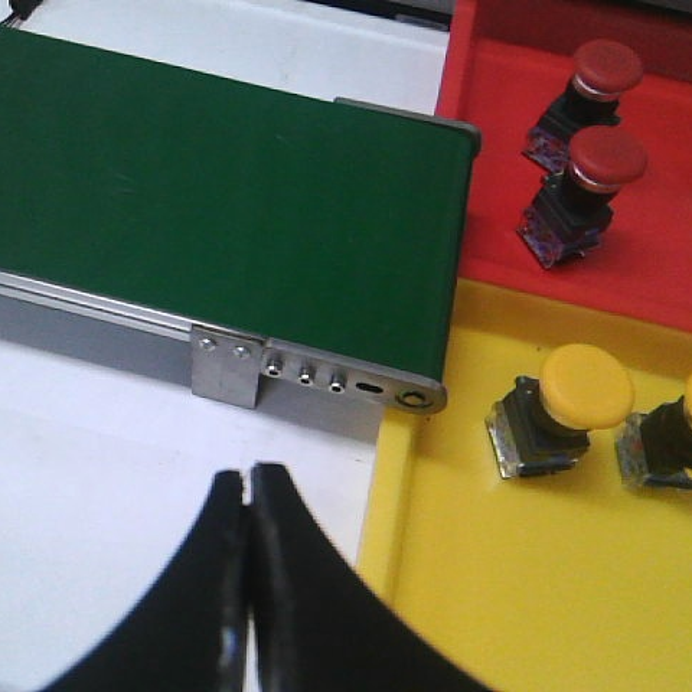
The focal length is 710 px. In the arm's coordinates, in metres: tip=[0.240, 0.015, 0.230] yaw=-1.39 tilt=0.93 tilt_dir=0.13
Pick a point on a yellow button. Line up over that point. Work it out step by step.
Yellow button: at (586, 385)
Spot straight below the gripper: (234, 683)
Gap right in the picture: about 0.140 m
Gap up in the picture: about 0.098 m
Picture right, in the arm's axes = (cos(yaw), sin(yaw)) = (cos(-1.39), sin(-1.39)) = (0.180, -0.984)
Picture up, in the arm's axes = (-sin(yaw), cos(yaw)) = (0.984, 0.180)
Move = gap right * picture right + gap up * picture up = 0.140 * (0.180, -0.984) + 0.098 * (0.984, 0.180) = (0.122, -0.120) m
Goal = tip + move = (0.240, 0.015) + (0.122, -0.120) = (0.362, -0.105) m
Length of the move = sqrt(0.122^2 + (-0.120)^2) = 0.171 m
Lined up already (within 0.02 m)? 0.171 >= 0.02, so no
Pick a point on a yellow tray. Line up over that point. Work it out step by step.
Yellow tray: at (565, 583)
Spot straight below the gripper: (234, 683)
Gap right in the picture: about 0.149 m
Gap up in the picture: about 0.040 m
Picture right, in the arm's axes = (cos(yaw), sin(yaw)) = (cos(-1.39), sin(-1.39)) = (0.180, -0.984)
Picture up, in the arm's axes = (-sin(yaw), cos(yaw)) = (0.984, 0.180)
Move = gap right * picture right + gap up * picture up = 0.149 * (0.180, -0.984) + 0.040 * (0.984, 0.180) = (0.066, -0.139) m
Goal = tip + move = (0.240, 0.015) + (0.066, -0.139) = (0.306, -0.124) m
Length of the move = sqrt(0.066^2 + (-0.139)^2) = 0.154 m
Lined up already (within 0.02 m)? 0.154 >= 0.02, so no
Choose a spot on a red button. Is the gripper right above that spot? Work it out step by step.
Red button: at (607, 65)
Spot straight below the gripper: (234, 683)
Gap right in the picture: about 0.198 m
Gap up in the picture: about 0.288 m
Picture right, in the arm's axes = (cos(yaw), sin(yaw)) = (cos(-1.39), sin(-1.39)) = (0.180, -0.984)
Picture up, in the arm's axes = (-sin(yaw), cos(yaw)) = (0.984, 0.180)
Move = gap right * picture right + gap up * picture up = 0.198 * (0.180, -0.984) + 0.288 * (0.984, 0.180) = (0.319, -0.143) m
Goal = tip + move = (0.240, 0.015) + (0.319, -0.143) = (0.559, -0.128) m
Length of the move = sqrt(0.319^2 + (-0.143)^2) = 0.350 m
Lined up (within 0.02 m)? 0.350 >= 0.02, so no
